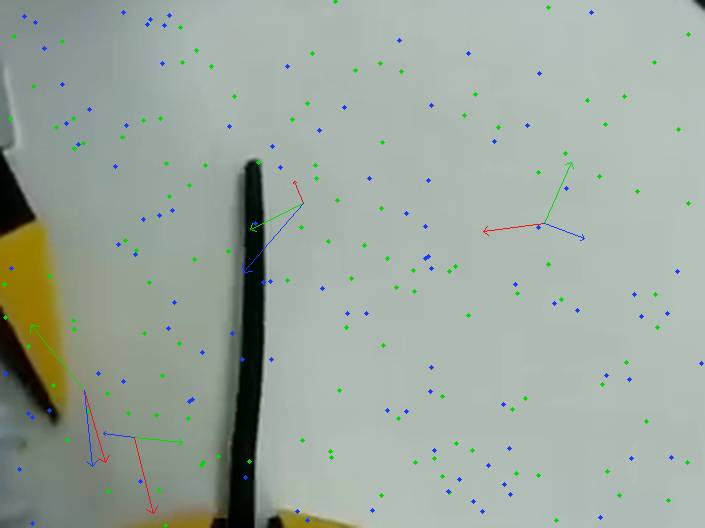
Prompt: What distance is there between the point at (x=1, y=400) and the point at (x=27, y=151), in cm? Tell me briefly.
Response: I get 9.6 cm.

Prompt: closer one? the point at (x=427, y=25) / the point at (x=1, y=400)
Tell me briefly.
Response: That would be the point at (x=1, y=400).

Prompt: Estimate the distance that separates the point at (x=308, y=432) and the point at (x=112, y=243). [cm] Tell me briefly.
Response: My estimate is 8.4 cm.

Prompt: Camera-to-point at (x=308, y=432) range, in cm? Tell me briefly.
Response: I'd say 13.5 cm.

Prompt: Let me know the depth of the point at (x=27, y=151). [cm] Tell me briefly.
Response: That's 15.8 cm.

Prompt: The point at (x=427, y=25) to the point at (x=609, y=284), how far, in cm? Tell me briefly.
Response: Around 16.4 cm.

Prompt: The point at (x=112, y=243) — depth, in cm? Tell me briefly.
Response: 14.8 cm.

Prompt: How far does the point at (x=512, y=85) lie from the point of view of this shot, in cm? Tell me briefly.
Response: It's 25.0 cm away.

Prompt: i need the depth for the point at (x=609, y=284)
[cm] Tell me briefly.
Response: 19.4 cm.

